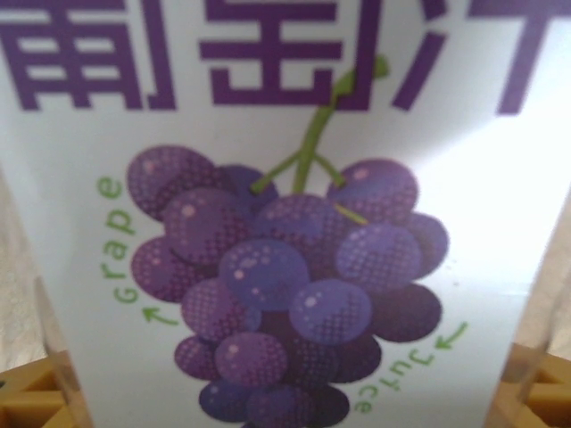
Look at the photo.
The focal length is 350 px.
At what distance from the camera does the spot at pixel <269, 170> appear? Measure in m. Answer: It's 0.040 meters away.
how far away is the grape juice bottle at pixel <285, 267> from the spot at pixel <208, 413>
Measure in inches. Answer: approx 1.1 inches
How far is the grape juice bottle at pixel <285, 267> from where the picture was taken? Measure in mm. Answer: Somewhere near 45 millimeters.
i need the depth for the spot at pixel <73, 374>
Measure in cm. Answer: Roughly 5.1 centimeters from the viewpoint.
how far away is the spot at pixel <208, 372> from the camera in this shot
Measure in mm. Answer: 51 millimeters.
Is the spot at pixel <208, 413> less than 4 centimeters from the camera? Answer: no
